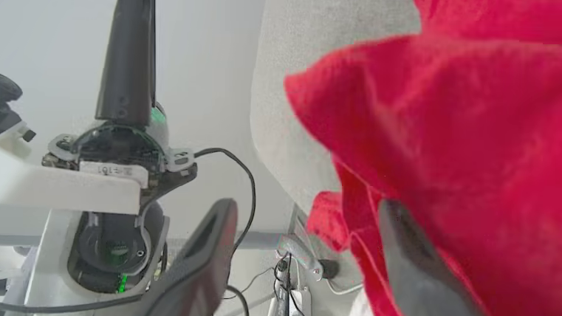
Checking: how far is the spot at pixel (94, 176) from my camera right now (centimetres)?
18.3 centimetres

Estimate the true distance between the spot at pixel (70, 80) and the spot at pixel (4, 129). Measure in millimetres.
560 millimetres

